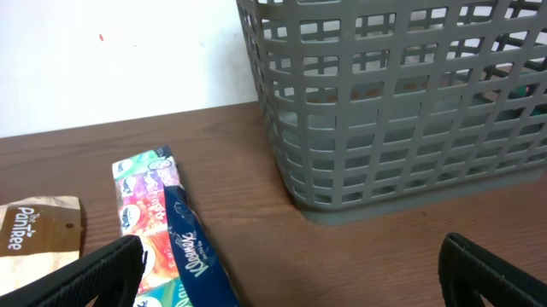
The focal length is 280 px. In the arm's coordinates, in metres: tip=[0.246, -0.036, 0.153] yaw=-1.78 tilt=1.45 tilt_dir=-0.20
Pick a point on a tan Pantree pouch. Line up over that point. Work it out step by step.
Tan Pantree pouch: pixel (40, 226)
Spot straight below the gripper: below the picture
Offset right in the picture ≈ -0.267 m
Offset up in the picture ≈ 0.147 m
Picture right, in the arm's axes = (cos(yaw), sin(yaw)) = (cos(-1.78), sin(-1.78)) = (-0.208, -0.978)
Picture up, in the arm's axes = (-sin(yaw), cos(yaw)) = (0.978, -0.208)
Move = offset right * picture right + offset up * picture up = -0.267 * (-0.208, -0.978) + 0.147 * (0.978, -0.208) = (0.199, 0.231) m
Goal = tip + move = (0.246, -0.036) + (0.199, 0.231) = (0.445, 0.195) m
Distance to move = sqrt(0.199^2 + 0.231^2) = 0.305 m
Lined up to begin with (within 0.02 m)? 0.305 >= 0.02, so no
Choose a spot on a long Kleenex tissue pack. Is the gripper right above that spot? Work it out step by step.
Long Kleenex tissue pack: pixel (185, 278)
Spot straight below the gripper: below the picture
Offset right in the picture ≈ -0.074 m
Offset up in the picture ≈ 0.059 m
Picture right, in the arm's axes = (cos(yaw), sin(yaw)) = (cos(-1.78), sin(-1.78)) = (-0.208, -0.978)
Picture up, in the arm's axes = (-sin(yaw), cos(yaw)) = (0.978, -0.208)
Move = offset right * picture right + offset up * picture up = -0.074 * (-0.208, -0.978) + 0.059 * (0.978, -0.208) = (0.073, 0.060) m
Goal = tip + move = (0.246, -0.036) + (0.073, 0.060) = (0.319, 0.024) m
Distance to move = sqrt(0.073^2 + 0.060^2) = 0.094 m
Lined up (within 0.02 m)? 0.094 >= 0.02, so no
